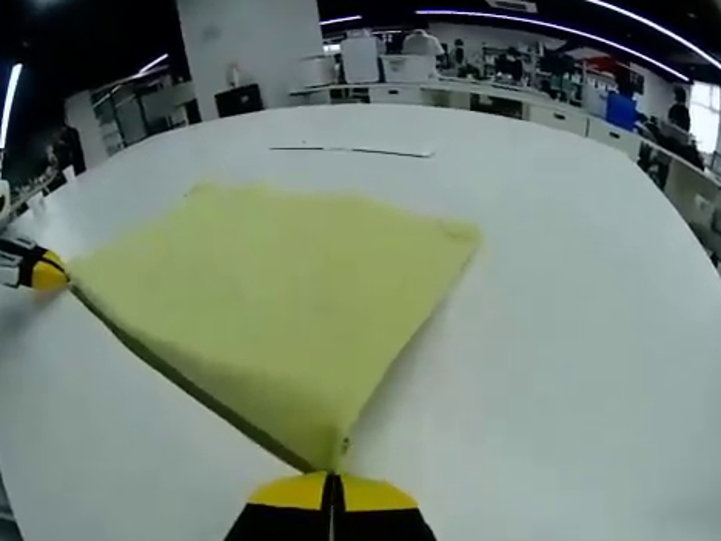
> distance camera the surface at (233, 392)
Answer in centimeters.
Somewhere near 14.6cm.
> Which has the larger depth value, the surface at (254, 353) or the surface at (137, 96)?
The surface at (137, 96) is further.
> Estimate depth: the surface at (147, 245). Answer in centimeters.
Depth: 29.4cm.
> Report the point-to-point distance between the surface at (204, 284) and the surface at (254, 353). Answer in centimeters.
Best guess: 9.3cm.
